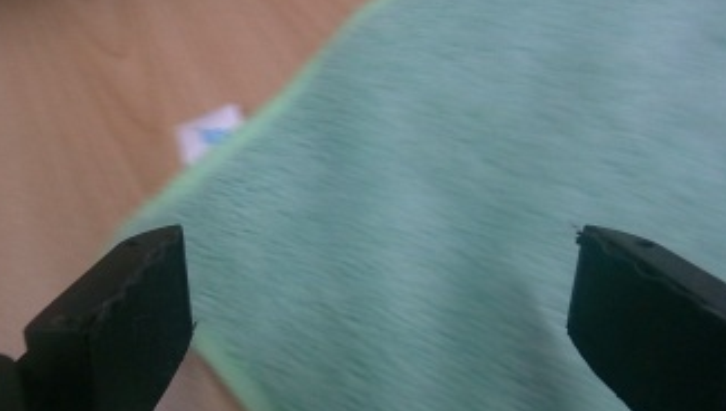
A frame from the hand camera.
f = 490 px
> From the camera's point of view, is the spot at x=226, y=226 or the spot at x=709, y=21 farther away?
The spot at x=709, y=21
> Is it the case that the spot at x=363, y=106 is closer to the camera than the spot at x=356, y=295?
No
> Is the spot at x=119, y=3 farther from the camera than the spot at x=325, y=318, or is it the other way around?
The spot at x=119, y=3
